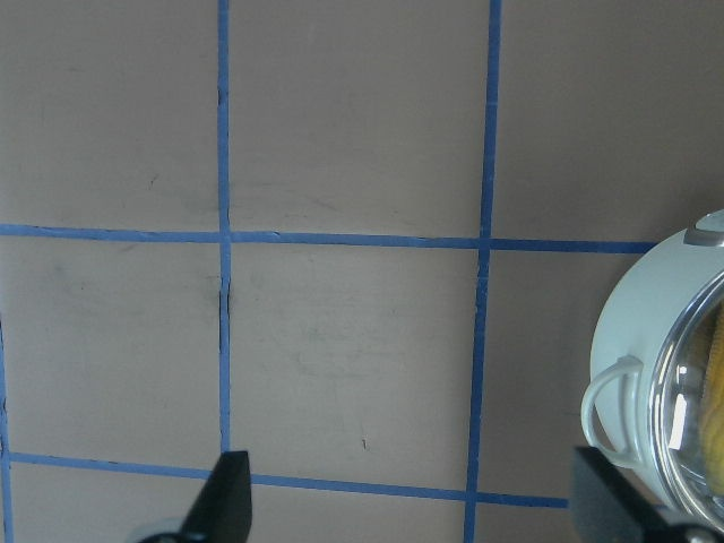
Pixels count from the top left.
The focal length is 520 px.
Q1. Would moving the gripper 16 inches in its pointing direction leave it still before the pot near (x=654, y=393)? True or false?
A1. false

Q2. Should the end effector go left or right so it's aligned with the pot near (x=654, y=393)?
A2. right

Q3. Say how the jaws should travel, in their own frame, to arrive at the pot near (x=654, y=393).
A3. right by 6.8 inches, down by 1.5 inches, forward by 6.8 inches

